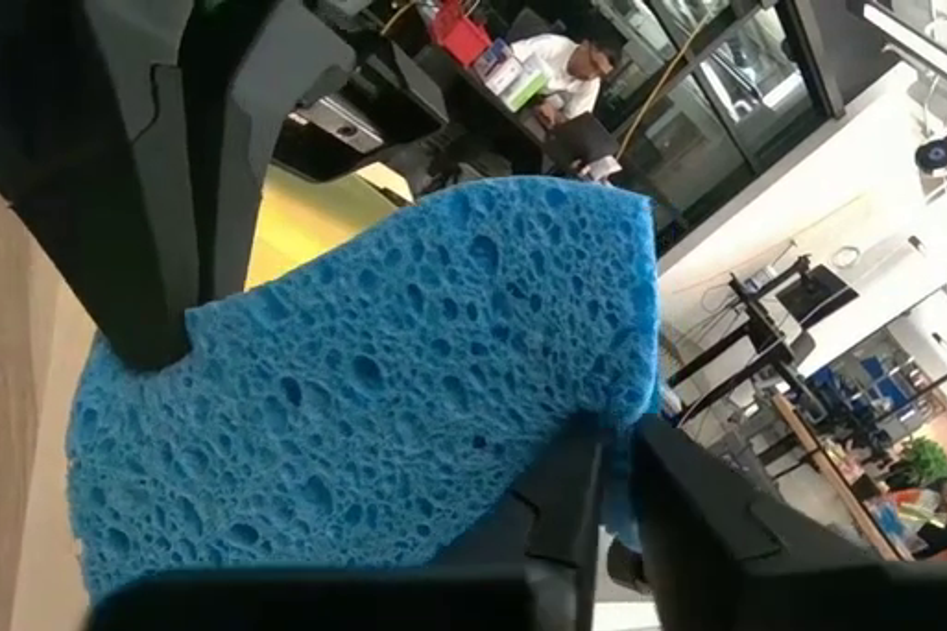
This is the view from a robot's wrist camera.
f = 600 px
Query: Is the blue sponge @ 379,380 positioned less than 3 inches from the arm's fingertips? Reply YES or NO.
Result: YES.
